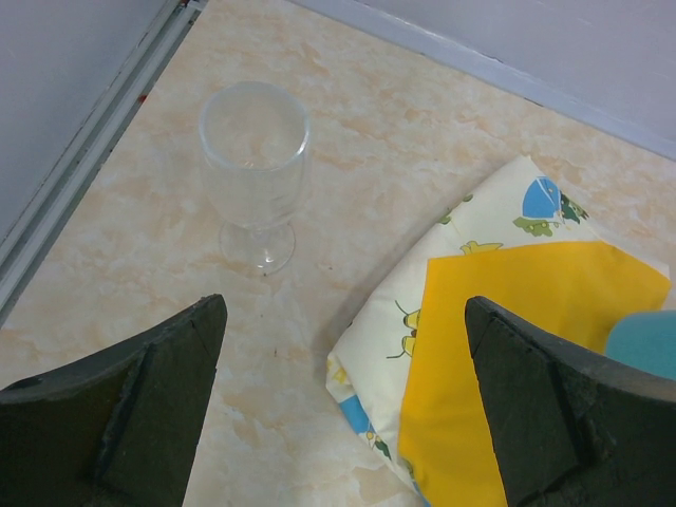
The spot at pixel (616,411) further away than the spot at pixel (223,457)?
No.

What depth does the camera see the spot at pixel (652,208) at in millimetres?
488

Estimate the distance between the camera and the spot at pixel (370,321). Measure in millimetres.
345

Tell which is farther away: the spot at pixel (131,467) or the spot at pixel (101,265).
spot at pixel (101,265)

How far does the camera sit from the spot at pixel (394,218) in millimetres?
418

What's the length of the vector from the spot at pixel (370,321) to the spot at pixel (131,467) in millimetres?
268

